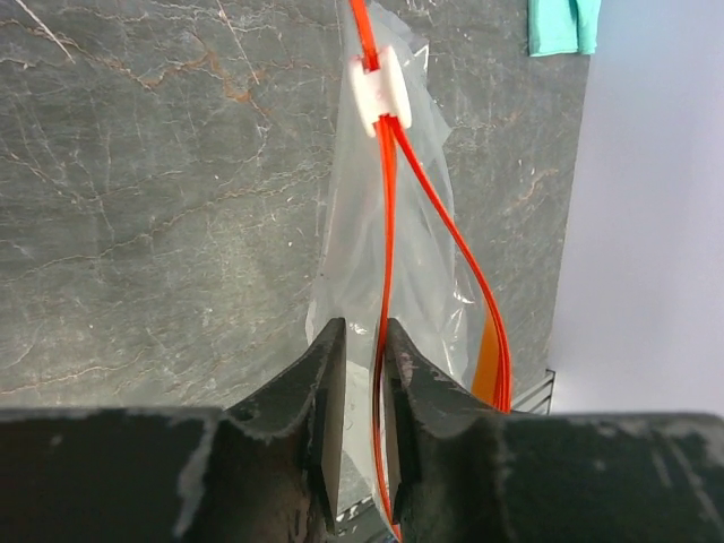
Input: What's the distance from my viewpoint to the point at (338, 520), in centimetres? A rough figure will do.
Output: 35 centimetres.
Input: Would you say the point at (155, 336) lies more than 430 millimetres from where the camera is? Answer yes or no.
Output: No.
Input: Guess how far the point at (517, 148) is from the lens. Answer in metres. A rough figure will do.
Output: 0.52 metres.
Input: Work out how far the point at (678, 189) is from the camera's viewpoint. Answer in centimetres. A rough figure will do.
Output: 65 centimetres.
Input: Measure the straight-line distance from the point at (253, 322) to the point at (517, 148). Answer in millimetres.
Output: 393 millimetres.
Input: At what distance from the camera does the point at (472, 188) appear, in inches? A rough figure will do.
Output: 18 inches.
